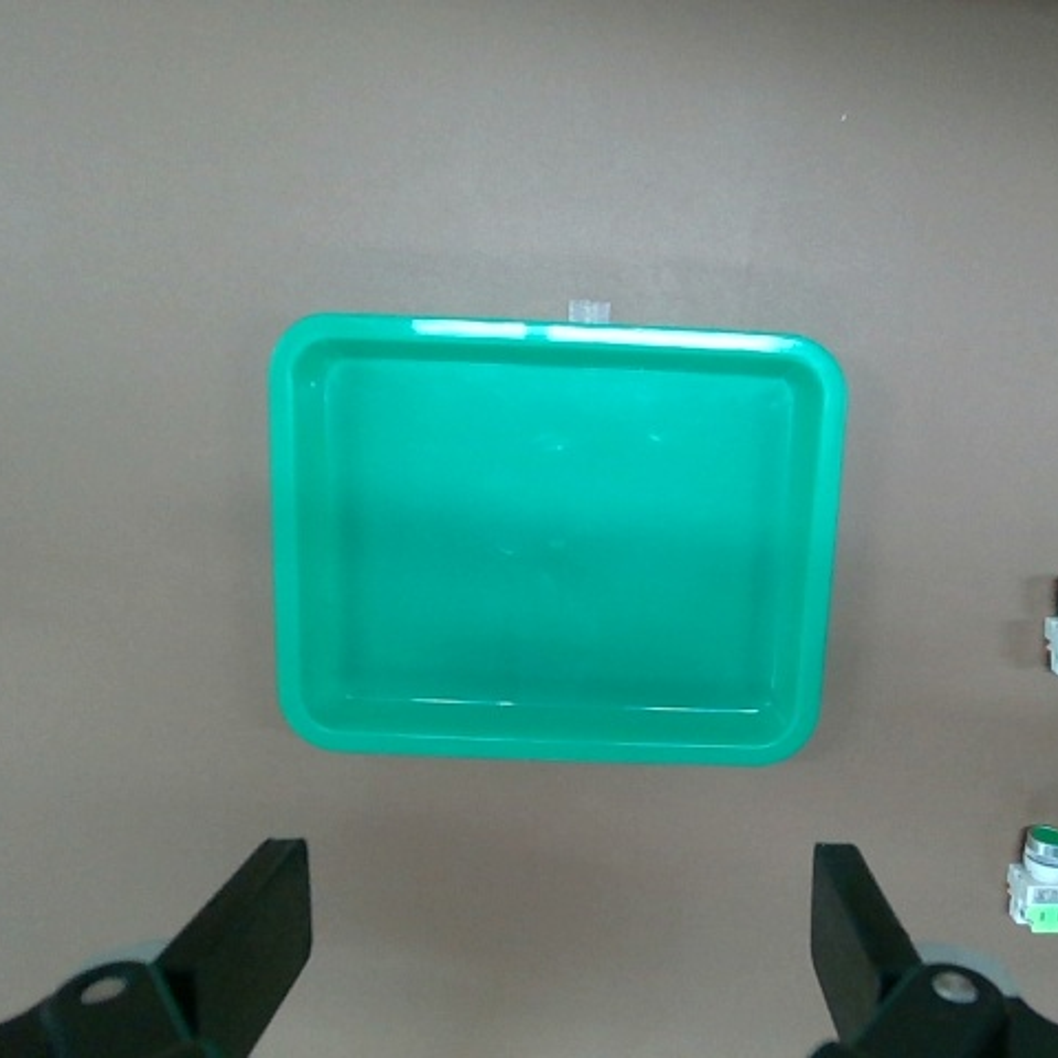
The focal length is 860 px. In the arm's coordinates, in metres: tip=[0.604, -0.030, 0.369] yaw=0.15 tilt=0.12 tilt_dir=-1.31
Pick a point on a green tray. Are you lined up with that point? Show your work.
Green tray: at (558, 541)
Spot straight below the gripper: (592, 515)
Gap right in the image ≈ -0.023 m
Gap up in the image ≈ -0.016 m
Image right, in the arm's axes = (cos(yaw), sin(yaw)) = (cos(0.15), sin(0.15)) = (0.989, 0.149)
Image up, in the arm's axes = (-sin(yaw), cos(yaw)) = (-0.149, 0.989)
Move = gap right * image right + gap up * image up = -0.023 * (0.989, 0.149) + (-0.016) * (-0.149, 0.989) = (-0.020, -0.019) m
Target = tip + move = (0.604, -0.030) + (-0.020, -0.019) = (0.584, -0.049) m
Distance to move = sqrt((-0.020)^2 + (-0.019)^2) = 0.028 m
Lined up (within 0.02 m)? 0.028 >= 0.02, so no
